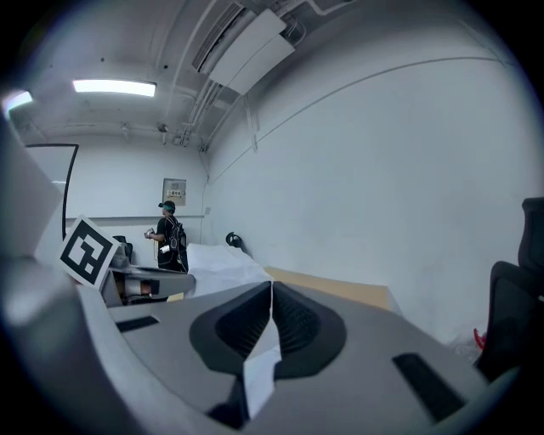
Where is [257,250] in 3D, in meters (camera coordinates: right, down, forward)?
(-0.192, 0.384, 1.444)

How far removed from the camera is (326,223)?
0.870 metres

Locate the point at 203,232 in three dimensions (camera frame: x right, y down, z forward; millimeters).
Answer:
(-1562, 344, 2637)

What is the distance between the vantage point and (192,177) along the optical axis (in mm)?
2533

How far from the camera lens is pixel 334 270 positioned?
0.825 m

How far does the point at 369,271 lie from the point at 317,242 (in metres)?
0.406

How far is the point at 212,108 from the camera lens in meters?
1.765

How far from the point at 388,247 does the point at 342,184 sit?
1.586ft

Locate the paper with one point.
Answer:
(259, 364)

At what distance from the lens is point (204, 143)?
252.6cm

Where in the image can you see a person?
[170, 242]

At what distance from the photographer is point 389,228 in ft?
1.917

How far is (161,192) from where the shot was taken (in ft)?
6.830

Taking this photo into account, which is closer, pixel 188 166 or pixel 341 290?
pixel 341 290

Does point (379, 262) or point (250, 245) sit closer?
point (379, 262)

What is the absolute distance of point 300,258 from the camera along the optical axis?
3.384 ft

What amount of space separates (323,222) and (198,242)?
104.80 inches

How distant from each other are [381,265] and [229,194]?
1994 millimetres

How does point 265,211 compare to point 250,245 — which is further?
point 250,245
